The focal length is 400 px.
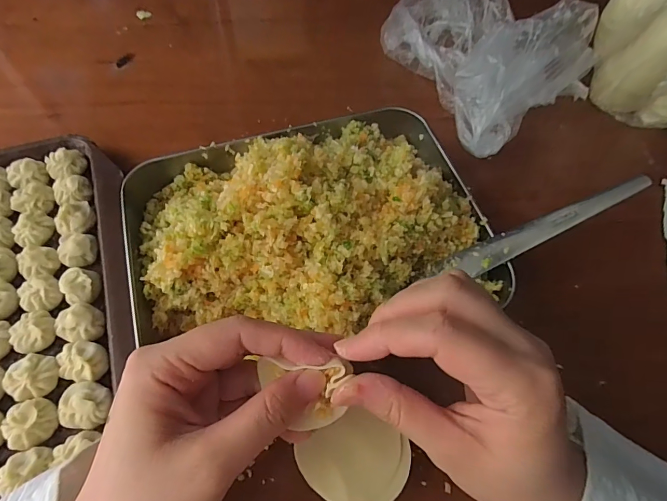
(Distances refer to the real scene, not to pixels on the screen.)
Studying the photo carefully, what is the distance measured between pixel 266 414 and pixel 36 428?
181 millimetres

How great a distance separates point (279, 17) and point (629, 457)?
21.81 inches

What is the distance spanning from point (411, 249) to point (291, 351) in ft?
0.429

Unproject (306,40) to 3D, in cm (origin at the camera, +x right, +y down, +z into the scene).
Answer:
(-3.5, -25.7, 49.1)

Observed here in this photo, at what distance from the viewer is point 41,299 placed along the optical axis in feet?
0.916

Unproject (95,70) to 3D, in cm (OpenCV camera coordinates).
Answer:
(-26.3, -19.8, 42.8)

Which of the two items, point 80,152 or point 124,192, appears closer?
point 124,192

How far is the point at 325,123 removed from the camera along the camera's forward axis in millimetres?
343

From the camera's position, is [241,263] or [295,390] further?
[241,263]

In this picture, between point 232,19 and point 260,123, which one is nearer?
point 260,123

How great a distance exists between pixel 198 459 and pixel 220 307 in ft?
0.435

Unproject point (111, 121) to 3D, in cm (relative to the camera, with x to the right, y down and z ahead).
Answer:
(-22.2, -12.8, 38.7)

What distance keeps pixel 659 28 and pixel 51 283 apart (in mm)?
551

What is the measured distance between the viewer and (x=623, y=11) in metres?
0.399

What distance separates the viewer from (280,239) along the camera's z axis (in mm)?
260

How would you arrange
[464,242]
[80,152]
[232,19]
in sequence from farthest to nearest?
[232,19]
[80,152]
[464,242]

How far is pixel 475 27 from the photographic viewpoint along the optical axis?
0.426 metres

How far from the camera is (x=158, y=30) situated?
472 mm

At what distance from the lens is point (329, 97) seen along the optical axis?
1.448ft

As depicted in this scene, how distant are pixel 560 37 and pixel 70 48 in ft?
1.662

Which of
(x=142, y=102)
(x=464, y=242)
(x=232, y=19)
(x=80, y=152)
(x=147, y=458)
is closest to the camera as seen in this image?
(x=147, y=458)

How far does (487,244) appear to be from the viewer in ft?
0.939

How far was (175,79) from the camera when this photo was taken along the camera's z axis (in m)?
0.431
